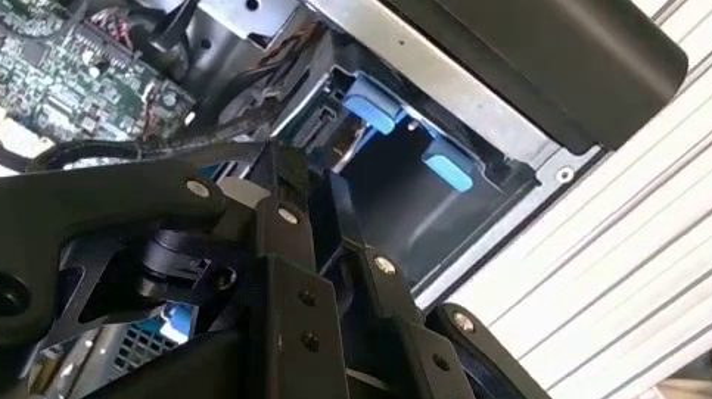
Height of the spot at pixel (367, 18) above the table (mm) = 164
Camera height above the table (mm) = 316
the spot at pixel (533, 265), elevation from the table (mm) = 0
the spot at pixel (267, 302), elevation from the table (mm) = 248
